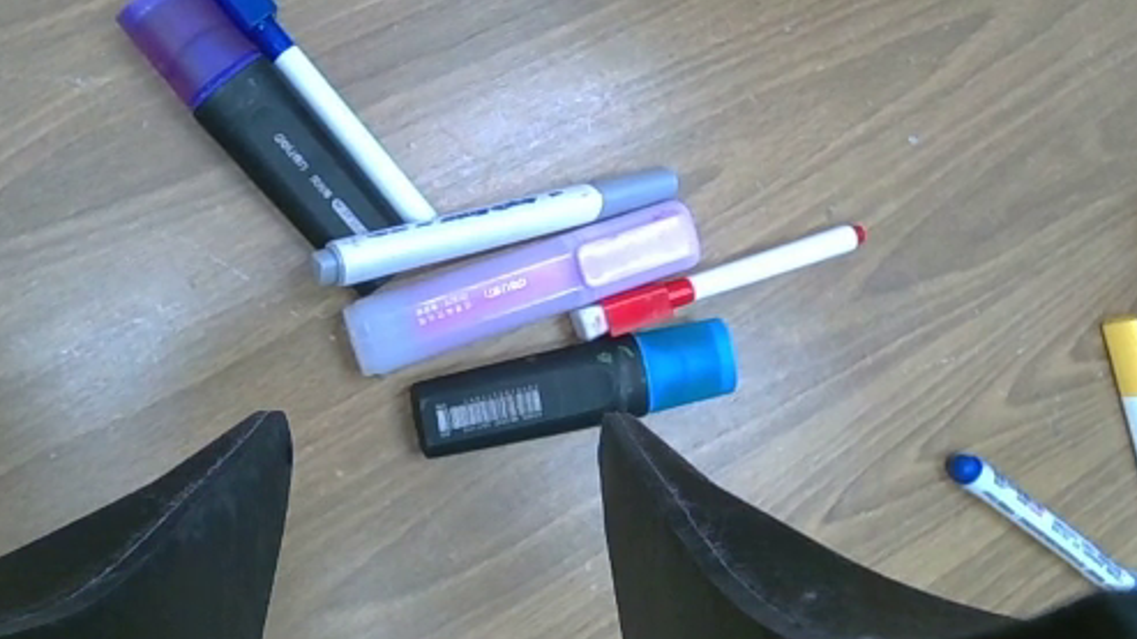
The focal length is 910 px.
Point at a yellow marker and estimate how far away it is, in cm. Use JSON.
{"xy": [1124, 333], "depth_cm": 34.8}
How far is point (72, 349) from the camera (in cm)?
26.1
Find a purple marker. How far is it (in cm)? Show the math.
Pixel: (492, 296)
Endpoints: (353, 343), (696, 226)
Apparent size = √((696 - 353)² + (343 - 226)²) = 362 px
Physical size ≈ 11.6 cm
Depth = focal length × physical size / apparent size = 910 × 11.6 / 362 = 29.2 cm
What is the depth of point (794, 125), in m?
0.321
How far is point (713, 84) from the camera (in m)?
0.313
